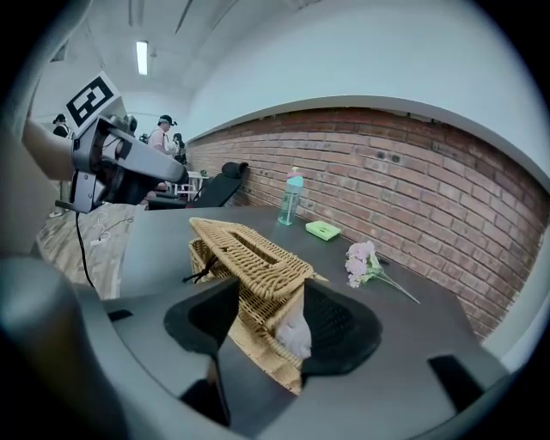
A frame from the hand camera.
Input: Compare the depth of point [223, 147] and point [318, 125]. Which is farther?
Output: point [223, 147]
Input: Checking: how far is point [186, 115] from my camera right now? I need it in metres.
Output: 2.930
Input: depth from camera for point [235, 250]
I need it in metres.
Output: 0.128
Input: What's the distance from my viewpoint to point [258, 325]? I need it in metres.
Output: 0.112
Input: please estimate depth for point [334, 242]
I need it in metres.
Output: 0.547
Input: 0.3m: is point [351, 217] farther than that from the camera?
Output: Yes
